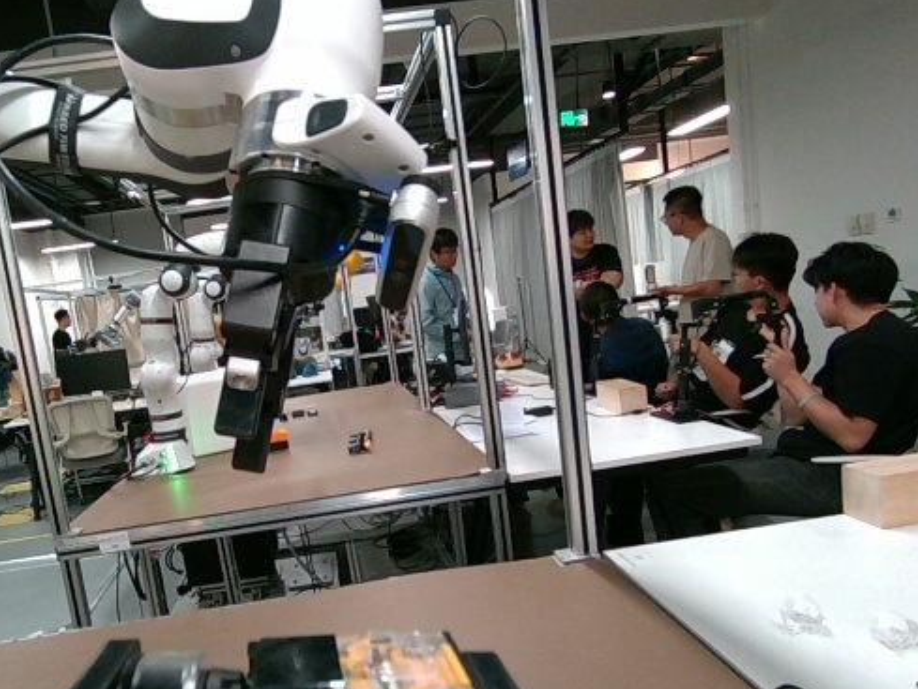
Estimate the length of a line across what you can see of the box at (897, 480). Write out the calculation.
Actual size ≈ 12.5 cm
Edges: (894, 456), (904, 525)
Apparent size = √((904 - 894)² + (525 - 456)²) = 70 px
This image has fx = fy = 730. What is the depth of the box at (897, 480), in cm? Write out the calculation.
Depth = focal length × actual size / apparent size = 730 × 12.5 / 70 = 130.4 cm
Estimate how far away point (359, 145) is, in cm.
35.6
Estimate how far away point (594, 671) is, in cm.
90.3
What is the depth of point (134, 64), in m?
0.391
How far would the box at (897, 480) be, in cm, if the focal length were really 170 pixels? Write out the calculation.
Depth = focal length × actual size / apparent size = 170 × 12.5 / 70 = 30.4 cm
